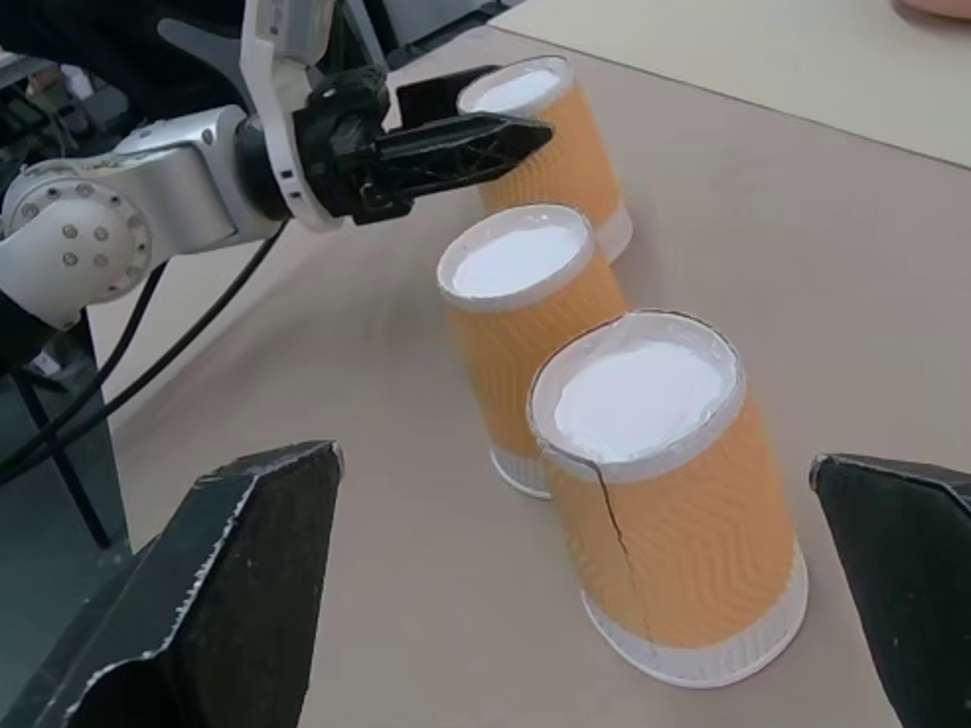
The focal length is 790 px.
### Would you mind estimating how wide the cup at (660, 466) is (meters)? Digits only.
0.055

